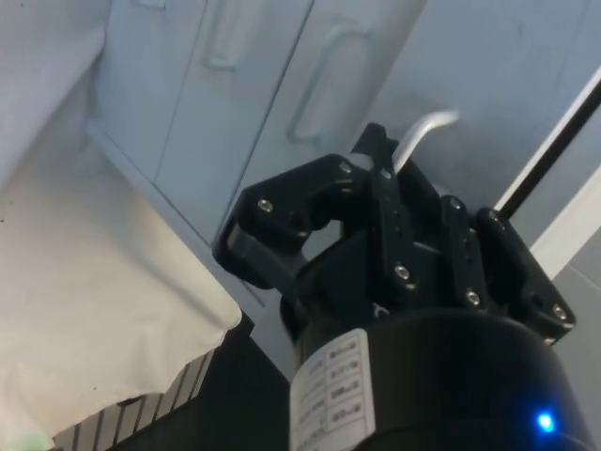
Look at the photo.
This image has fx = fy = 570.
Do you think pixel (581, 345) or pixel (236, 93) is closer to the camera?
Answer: pixel (236, 93)
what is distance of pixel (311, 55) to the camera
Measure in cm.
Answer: 31.5
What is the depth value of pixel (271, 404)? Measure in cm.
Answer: 109.8
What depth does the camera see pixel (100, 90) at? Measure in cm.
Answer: 46.8
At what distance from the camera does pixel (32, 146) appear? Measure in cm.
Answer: 43.6
